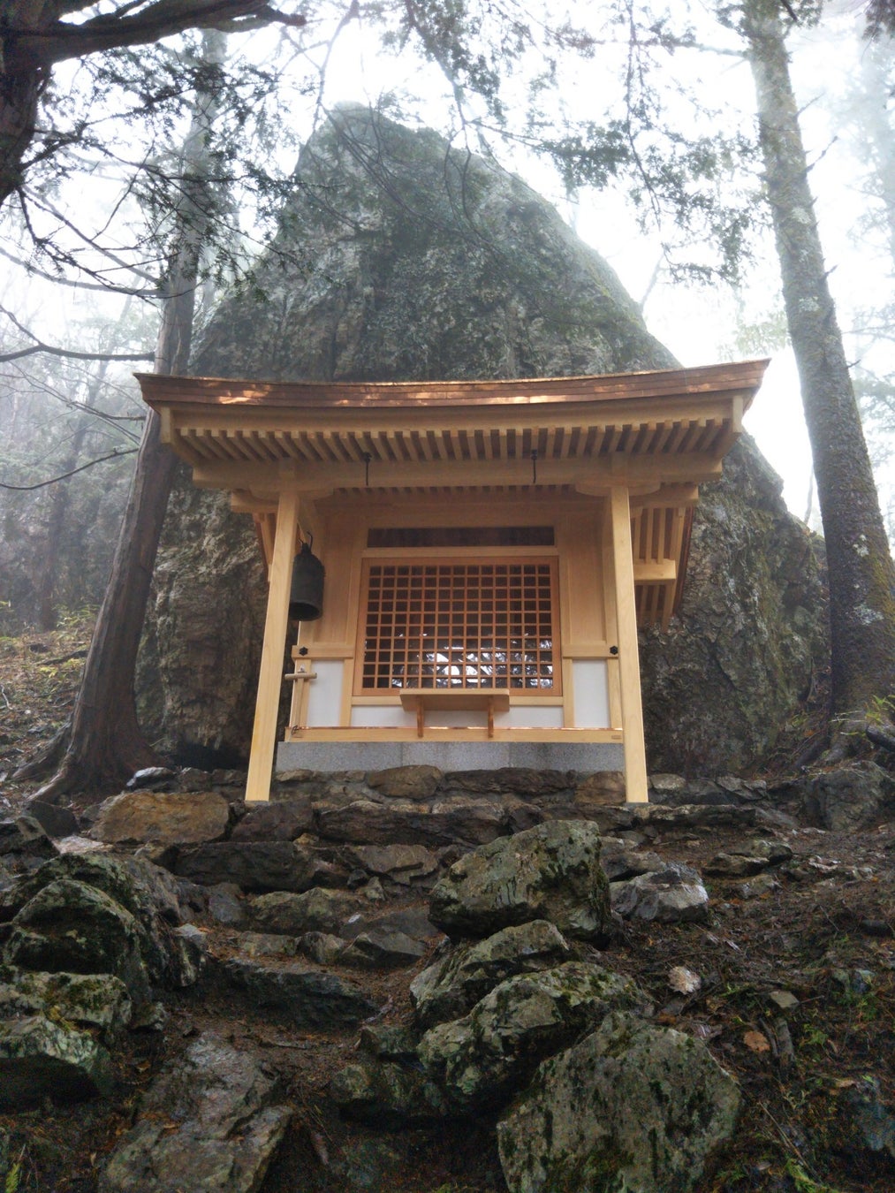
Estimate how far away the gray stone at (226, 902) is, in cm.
500.8
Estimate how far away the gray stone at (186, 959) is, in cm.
387.5
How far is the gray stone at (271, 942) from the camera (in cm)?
451.6
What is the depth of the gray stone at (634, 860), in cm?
493.8
